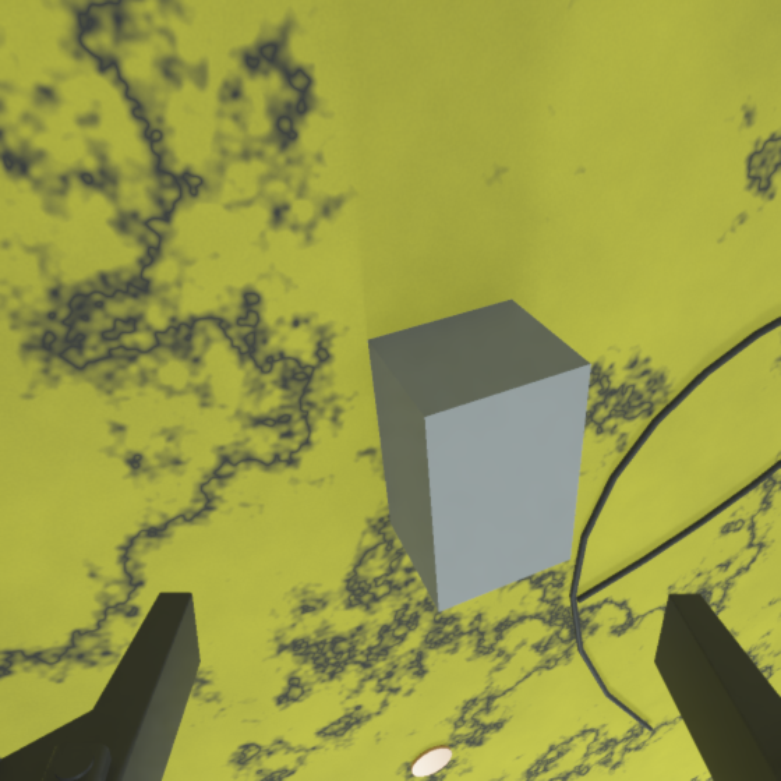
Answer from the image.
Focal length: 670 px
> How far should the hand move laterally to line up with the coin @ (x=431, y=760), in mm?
15 mm right
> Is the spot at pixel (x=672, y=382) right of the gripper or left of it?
Right
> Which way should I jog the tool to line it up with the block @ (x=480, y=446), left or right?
Right
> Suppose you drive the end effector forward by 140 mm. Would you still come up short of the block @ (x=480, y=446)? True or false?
False
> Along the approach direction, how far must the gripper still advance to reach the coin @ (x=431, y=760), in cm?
14.0 cm
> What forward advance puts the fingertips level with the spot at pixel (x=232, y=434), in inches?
2.9 in
